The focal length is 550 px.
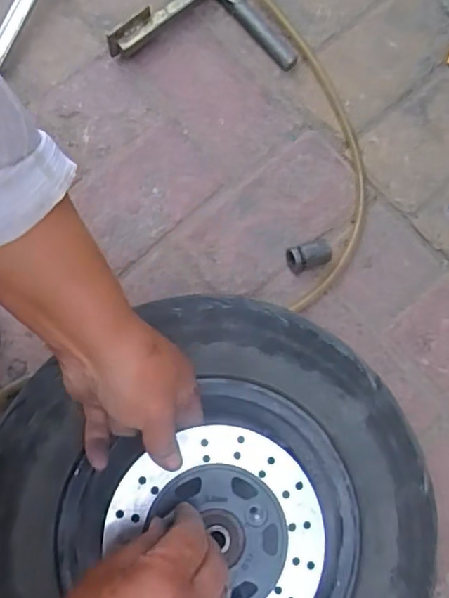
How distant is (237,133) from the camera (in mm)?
559

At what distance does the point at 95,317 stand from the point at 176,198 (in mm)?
249

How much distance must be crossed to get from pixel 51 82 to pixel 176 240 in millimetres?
218

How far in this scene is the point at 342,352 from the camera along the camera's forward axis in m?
0.447

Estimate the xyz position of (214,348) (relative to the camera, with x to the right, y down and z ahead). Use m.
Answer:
(-0.008, 0.038, 0.426)

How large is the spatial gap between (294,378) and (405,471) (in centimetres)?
10.9

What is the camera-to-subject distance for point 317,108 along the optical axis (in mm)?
571

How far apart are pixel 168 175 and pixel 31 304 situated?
273 mm

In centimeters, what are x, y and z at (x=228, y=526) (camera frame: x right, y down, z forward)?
(0.3, 15.9, 39.2)

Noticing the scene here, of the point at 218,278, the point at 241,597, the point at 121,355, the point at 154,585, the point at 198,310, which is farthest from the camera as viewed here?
the point at 218,278

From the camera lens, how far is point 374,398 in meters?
0.434

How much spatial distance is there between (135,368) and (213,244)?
226mm

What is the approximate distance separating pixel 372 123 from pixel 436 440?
323mm

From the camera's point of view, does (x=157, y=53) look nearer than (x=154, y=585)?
No

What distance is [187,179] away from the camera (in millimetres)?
546

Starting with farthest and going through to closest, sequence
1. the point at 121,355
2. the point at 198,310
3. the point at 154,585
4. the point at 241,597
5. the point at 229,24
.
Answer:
the point at 229,24, the point at 198,310, the point at 241,597, the point at 121,355, the point at 154,585

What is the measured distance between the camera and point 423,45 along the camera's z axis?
1.941 feet

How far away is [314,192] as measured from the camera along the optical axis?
0.550m

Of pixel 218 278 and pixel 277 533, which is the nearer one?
pixel 277 533

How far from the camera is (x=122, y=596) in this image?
28.7 centimetres

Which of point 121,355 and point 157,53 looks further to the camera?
point 157,53

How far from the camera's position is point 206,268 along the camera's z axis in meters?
0.530

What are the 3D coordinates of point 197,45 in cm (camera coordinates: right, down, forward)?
(-3.0, -27.5, 58.6)
